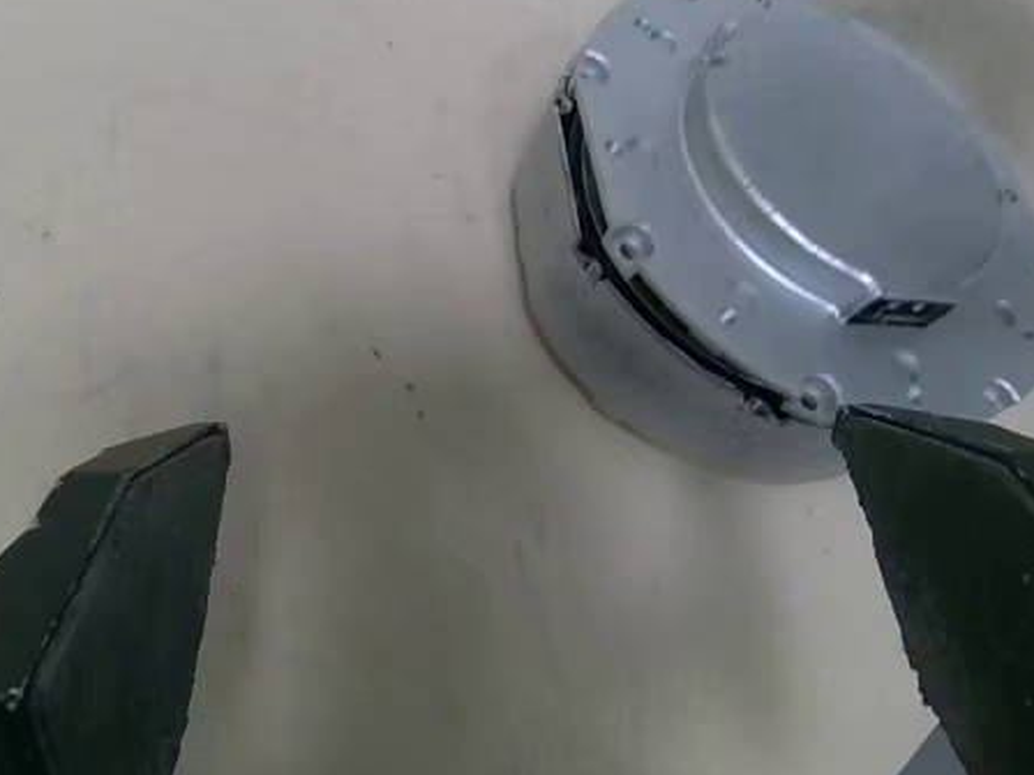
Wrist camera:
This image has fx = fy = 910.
If the lid and the motor housing traded places, would the lid then be on the right or left of the motor housing in the photo?
=> Left.
In a selfie-style mirrored version of this photo, is the lid on the right side?
=> No.
